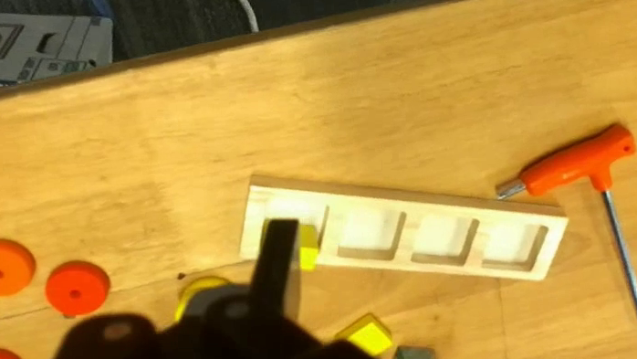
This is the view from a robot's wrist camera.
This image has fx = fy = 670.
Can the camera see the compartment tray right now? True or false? True
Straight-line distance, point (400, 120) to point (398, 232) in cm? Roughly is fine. About 8 centimeters
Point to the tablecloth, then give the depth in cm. I can't see the tablecloth here.
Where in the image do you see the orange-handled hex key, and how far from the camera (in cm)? (578, 162), 42 centimeters
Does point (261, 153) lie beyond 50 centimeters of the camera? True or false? False
